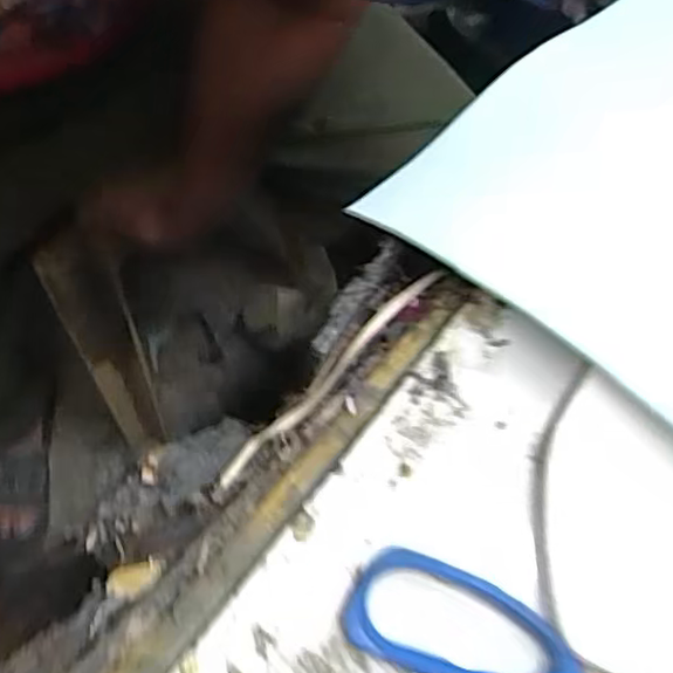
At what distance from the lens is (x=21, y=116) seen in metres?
0.476

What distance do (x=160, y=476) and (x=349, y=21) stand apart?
0.898 ft

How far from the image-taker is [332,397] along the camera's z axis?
322mm

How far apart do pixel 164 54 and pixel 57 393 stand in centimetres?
64.6

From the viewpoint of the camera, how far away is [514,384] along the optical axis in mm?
308

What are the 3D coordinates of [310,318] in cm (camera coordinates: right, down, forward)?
(-4.1, -2.8, 108.7)

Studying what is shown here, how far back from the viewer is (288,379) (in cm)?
106.2

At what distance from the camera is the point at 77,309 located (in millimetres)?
775

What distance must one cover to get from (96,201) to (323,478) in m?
0.435

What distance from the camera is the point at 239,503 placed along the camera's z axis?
0.298m

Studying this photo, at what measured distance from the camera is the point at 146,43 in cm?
47.1

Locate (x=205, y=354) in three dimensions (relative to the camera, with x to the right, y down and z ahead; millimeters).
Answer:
(-191, 22, 1076)

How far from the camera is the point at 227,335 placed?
1090 mm

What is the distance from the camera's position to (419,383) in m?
0.307

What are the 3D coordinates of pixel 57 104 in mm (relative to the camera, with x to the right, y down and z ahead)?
(-185, -154, 478)

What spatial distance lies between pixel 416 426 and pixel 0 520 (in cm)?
79.3

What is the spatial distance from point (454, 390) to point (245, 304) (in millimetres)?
829
